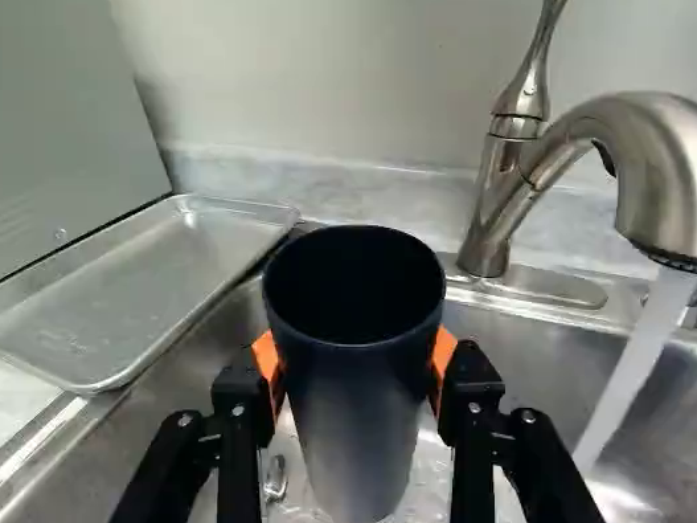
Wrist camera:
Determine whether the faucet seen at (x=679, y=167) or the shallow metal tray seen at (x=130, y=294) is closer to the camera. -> the faucet
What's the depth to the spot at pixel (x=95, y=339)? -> approx. 29.6 cm
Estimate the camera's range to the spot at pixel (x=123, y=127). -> approx. 43.3 cm
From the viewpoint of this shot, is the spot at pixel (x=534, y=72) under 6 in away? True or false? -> false
